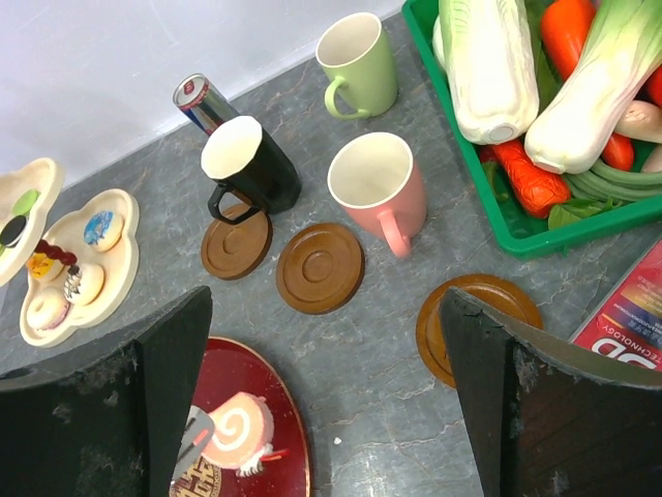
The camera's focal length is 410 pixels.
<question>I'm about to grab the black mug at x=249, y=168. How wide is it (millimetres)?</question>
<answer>93 mm or so.</answer>
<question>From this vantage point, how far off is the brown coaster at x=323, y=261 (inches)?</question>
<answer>Estimated at 18.5 in.</answer>
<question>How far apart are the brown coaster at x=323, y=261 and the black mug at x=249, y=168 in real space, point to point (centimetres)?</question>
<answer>13.2 cm</answer>
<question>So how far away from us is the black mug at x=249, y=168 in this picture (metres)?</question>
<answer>Around 0.438 m.</answer>
